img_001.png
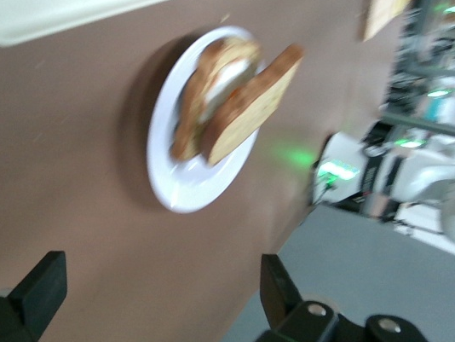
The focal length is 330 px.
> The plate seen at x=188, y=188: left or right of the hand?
right
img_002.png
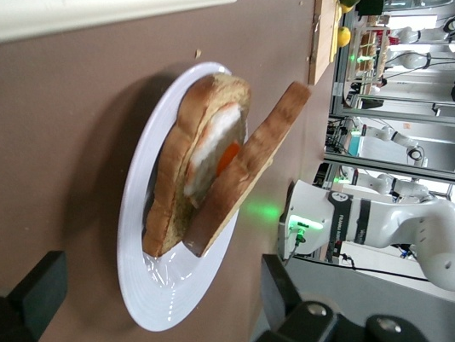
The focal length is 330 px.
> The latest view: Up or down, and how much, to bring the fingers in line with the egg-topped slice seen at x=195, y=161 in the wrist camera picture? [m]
0.046 up
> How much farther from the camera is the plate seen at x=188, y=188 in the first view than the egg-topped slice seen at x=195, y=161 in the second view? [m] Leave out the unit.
0.163
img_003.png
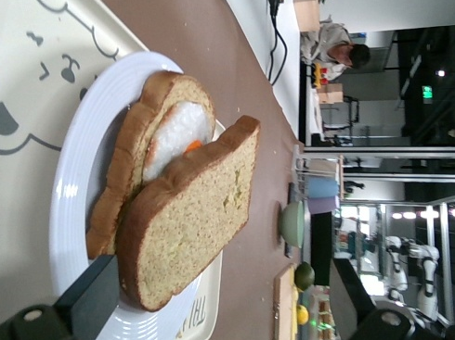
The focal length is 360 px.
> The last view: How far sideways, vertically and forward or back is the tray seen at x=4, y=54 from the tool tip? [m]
0.113 to the left, then 0.105 up, then 0.025 forward
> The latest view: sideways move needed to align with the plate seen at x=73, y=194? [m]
0.080 to the left
